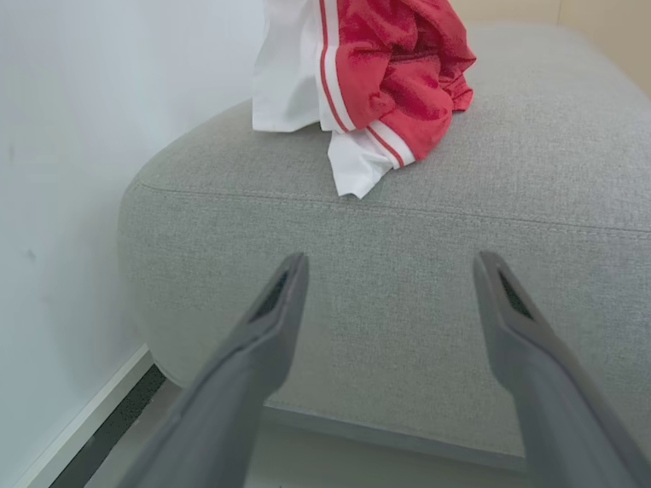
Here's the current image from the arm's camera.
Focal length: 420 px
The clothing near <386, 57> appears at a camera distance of 12.5in.
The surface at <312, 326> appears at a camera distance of 13.5in.
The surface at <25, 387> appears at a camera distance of 17.5in.
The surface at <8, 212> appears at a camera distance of 16.0in.
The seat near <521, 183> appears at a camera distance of 11.4in.
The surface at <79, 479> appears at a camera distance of 19.5in.
